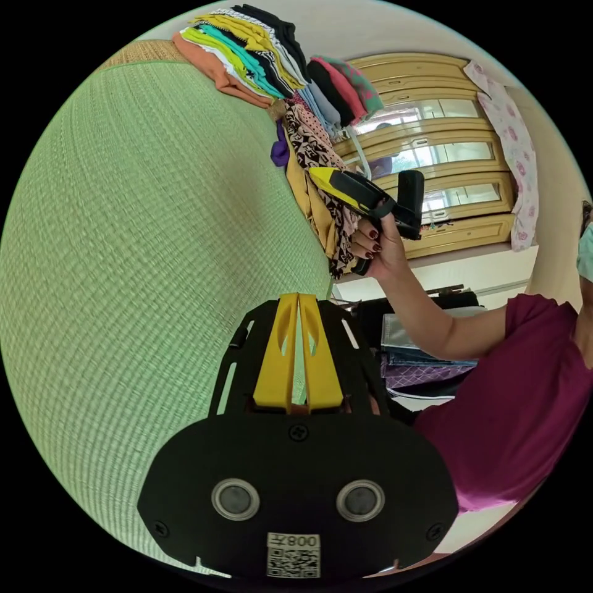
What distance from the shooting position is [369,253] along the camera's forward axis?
23.5 cm

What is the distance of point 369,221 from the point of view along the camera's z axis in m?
0.216
